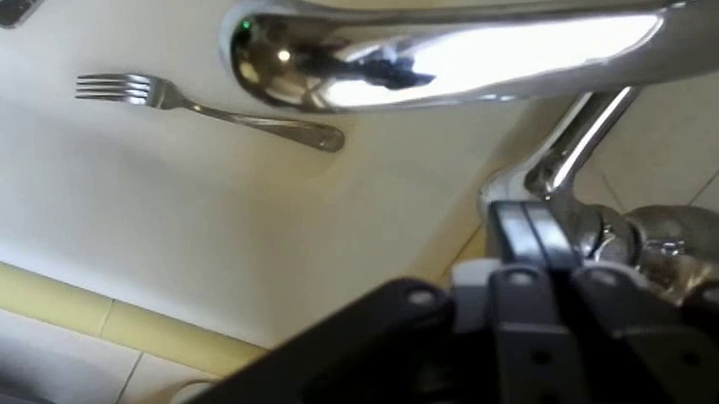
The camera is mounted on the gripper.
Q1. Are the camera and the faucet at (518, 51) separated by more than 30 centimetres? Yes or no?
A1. no

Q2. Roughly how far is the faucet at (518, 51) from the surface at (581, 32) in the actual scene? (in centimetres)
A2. Approximately 1.9 centimetres.

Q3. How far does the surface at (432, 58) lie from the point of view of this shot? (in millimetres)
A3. Roughly 177 millimetres from the viewpoint.

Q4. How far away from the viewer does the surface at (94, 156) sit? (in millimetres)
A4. 568 millimetres, roughly.

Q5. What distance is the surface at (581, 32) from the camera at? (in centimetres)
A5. 18.7 centimetres, roughly.

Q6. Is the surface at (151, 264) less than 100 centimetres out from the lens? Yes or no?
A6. yes

